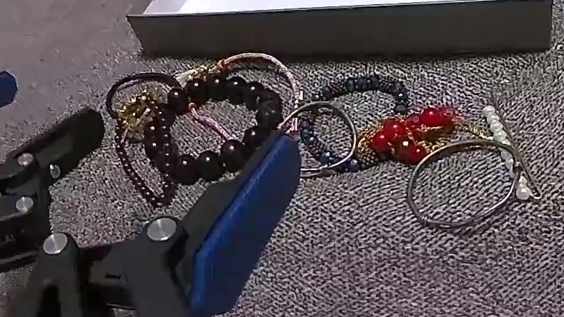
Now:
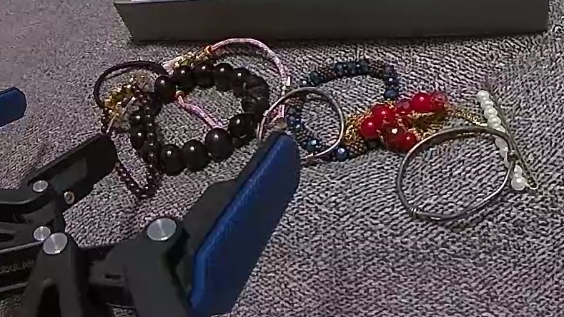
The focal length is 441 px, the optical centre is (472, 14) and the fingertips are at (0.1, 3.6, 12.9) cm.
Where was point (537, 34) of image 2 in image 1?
[540, 52]
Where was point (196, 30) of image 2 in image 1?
[208, 44]
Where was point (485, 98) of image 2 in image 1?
[491, 113]
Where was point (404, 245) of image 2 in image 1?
[415, 252]
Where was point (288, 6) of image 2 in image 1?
[299, 23]
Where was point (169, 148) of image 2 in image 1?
[184, 159]
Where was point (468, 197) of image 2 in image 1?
[475, 206]
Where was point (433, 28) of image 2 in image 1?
[440, 46]
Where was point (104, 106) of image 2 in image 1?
[118, 116]
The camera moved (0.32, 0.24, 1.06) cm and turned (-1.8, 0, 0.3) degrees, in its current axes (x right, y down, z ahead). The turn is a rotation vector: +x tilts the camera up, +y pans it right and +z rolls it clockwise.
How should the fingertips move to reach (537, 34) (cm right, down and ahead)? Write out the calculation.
In image 1: (540, 52)
Lens distortion: small
Corrected for the turn = (540, 52) rotated by (1.8, 0, -0.3) degrees = (540, 38)
Shift in y = 38 - 34 = 4 px, too small to triangulate
Depth ≈ 23.1 cm
Right of the camera = (x - centre x) * depth / focal length = (537 - 472) * 23.1 / 441 = 3.4 cm
Down from the camera = (y - centre y) * depth / focal length = (34 - 14) * 23.1 / 441 = 1.0 cm
Offset = (right, down, depth) - fingertips = (3.4, 1.0, 23.1) - (0.1, 3.6, 12.9) = (3.3, -2.6, 10.2) cm
Would the fingertips close on that exact spot? no
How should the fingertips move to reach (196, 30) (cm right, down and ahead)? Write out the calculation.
In image 1: (208, 44)
Lens distortion: too large to triangulate
Depth ≈ 23.8 cm
Right of the camera ≈ -17.4 cm
Down from the camera ≈ 1.0 cm
Offset = (right, down, depth) - fingertips = (-17.4, 1.0, 23.8) - (0.1, 3.6, 12.9) = (-17.5, -2.6, 10.9) cm
Would the fingertips close on that exact spot? no
